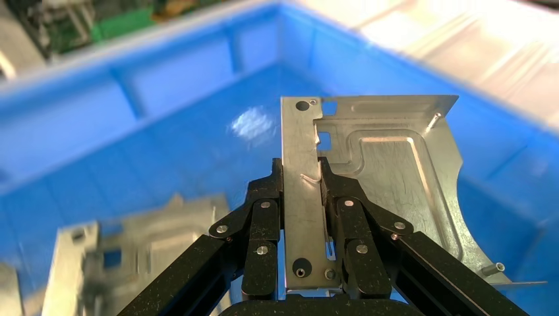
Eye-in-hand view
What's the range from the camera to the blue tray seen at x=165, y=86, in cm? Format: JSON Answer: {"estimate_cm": 30.9}
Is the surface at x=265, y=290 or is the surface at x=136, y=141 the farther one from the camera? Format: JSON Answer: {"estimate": "surface at x=136, y=141"}
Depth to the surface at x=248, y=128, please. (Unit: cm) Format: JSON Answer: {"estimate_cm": 32.0}
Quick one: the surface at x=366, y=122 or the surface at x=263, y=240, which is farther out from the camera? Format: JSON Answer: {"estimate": "surface at x=366, y=122"}
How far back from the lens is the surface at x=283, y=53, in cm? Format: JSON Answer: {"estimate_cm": 38.5}
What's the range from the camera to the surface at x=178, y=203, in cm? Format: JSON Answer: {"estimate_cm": 25.4}
